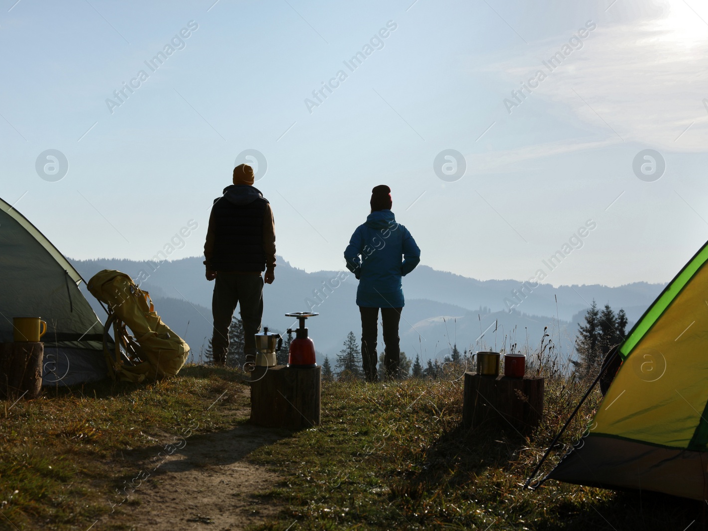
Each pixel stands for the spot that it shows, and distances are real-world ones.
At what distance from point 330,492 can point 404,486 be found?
53 cm

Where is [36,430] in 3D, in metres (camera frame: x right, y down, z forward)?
(-2.46, 1.28, 4.45)

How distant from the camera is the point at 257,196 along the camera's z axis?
8.18 metres

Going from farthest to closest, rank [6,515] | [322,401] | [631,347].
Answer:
1. [322,401]
2. [631,347]
3. [6,515]

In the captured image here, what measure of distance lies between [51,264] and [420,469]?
513 cm

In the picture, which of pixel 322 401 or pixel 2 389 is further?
pixel 322 401

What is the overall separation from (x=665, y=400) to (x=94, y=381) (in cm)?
568

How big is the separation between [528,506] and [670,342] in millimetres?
1521

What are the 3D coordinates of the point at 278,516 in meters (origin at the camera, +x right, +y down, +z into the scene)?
(-0.46, 1.52, 3.51)

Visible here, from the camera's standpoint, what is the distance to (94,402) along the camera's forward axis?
5.55 m

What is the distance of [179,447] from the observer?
15.7 feet

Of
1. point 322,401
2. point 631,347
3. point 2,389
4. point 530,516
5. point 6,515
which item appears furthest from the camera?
point 322,401

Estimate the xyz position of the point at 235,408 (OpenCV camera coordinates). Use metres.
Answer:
(-1.31, 1.57, 6.34)

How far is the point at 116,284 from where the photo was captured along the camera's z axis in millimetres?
6656

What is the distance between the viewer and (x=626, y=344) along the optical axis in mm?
4402

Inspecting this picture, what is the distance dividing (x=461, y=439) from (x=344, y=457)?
112 cm

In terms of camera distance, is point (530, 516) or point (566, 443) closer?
point (530, 516)

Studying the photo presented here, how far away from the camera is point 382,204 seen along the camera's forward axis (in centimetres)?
889

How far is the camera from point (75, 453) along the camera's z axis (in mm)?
4176

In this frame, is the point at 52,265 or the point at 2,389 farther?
the point at 52,265

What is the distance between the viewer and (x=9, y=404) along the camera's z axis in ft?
16.2

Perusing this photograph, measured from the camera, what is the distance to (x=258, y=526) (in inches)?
131

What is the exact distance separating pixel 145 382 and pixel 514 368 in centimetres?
408
